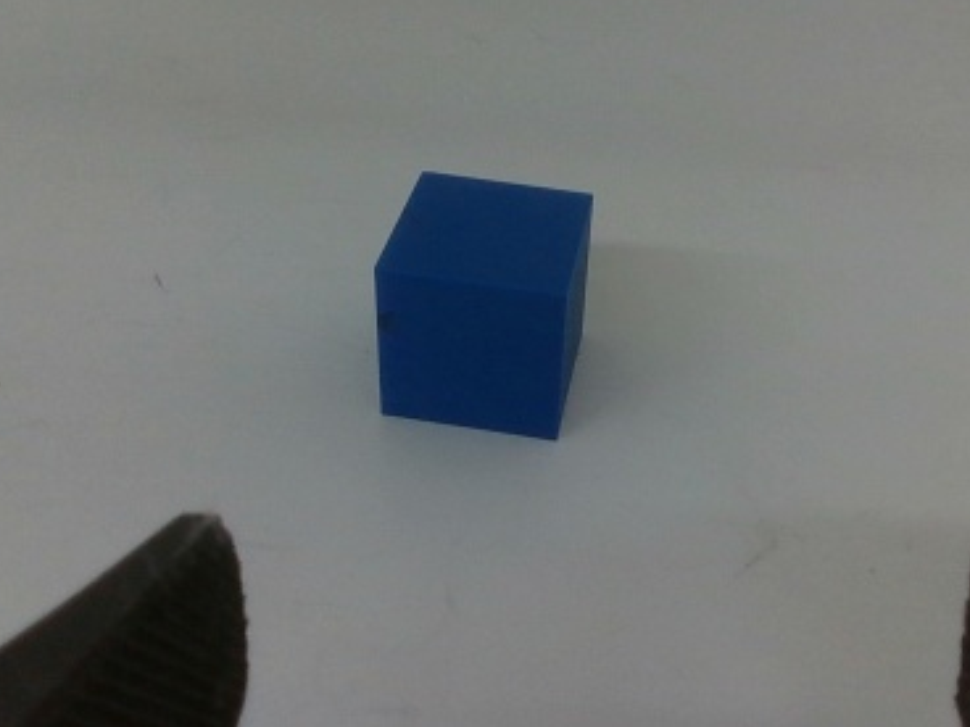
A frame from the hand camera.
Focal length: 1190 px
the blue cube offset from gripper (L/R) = Left: 0.9 inches
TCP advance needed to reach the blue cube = 7.2 inches
